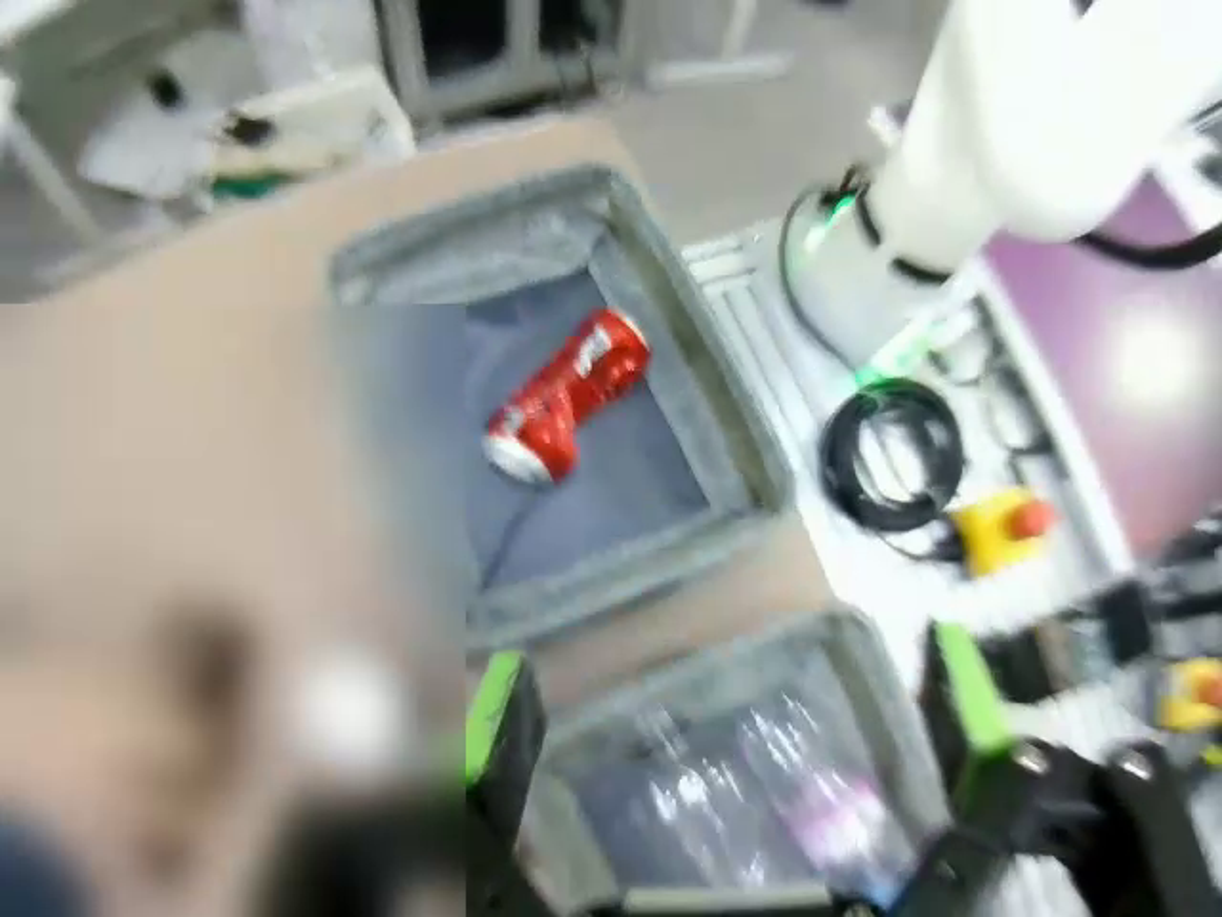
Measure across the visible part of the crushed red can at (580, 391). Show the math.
Physical span: about 12.3 cm
Edges: (505, 471), (638, 331)
Span in pixels = sqrt((638 - 505)^2 + (471 - 331)^2) = 193 px
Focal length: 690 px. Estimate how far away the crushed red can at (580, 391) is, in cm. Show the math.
Depth = focal length * physical span / span in pixels = 690 * 12.3 / 193 = 44.0 cm
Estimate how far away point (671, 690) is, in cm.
34.5
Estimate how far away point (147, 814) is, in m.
0.356
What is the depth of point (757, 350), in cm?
65.8
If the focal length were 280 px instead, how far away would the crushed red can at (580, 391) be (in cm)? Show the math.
Depth = focal length * physical span / span in pixels = 280 * 12.3 / 193 = 17.8 cm
